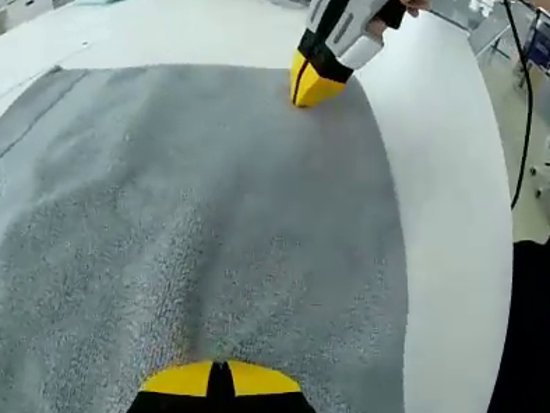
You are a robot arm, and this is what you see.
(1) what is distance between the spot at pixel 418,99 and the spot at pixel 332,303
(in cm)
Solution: 29.0cm or so.
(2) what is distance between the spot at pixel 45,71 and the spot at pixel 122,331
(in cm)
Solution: 37.9cm or so.
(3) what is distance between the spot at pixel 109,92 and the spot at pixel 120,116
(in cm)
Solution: 5.2cm or so.
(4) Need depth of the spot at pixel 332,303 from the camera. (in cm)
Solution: I'd say 14.0cm.
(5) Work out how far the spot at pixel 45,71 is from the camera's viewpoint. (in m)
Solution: Somewhere near 0.279m.
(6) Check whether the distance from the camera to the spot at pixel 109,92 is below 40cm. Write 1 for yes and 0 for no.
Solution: 1
